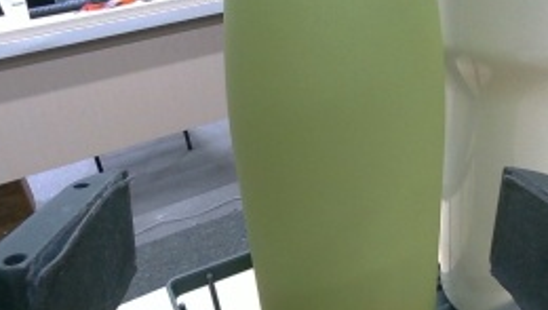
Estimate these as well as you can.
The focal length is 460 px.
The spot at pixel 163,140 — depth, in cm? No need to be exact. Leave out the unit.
242

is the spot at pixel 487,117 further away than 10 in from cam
no

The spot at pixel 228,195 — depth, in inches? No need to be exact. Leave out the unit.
72

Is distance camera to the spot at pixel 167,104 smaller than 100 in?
yes

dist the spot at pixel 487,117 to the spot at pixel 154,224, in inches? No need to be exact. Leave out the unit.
65

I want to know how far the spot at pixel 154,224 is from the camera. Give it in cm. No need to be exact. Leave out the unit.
171

